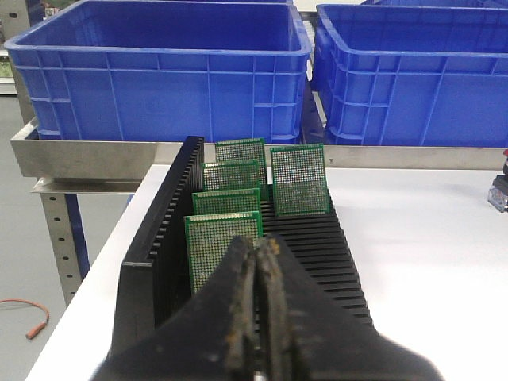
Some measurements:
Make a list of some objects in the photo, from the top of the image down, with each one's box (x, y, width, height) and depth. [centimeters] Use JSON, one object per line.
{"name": "blue plastic crate", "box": [6, 0, 304, 143], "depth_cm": 52.2}
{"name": "blue plastic crate", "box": [312, 5, 196, 142], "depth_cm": 53.8}
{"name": "black slotted rack", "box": [110, 137, 262, 218], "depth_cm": 26.2}
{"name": "orange cable", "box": [0, 298, 50, 42], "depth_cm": 112.3}

